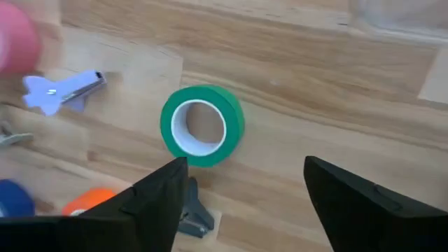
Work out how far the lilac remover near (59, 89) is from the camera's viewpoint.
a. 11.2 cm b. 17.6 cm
b.
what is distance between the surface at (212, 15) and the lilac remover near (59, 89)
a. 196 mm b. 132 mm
b.
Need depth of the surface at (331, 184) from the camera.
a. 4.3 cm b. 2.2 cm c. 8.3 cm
c.
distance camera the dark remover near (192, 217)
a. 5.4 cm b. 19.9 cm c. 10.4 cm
b.
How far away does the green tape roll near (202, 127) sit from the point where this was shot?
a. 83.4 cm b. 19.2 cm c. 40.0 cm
b.
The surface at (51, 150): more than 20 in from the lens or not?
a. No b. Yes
a.
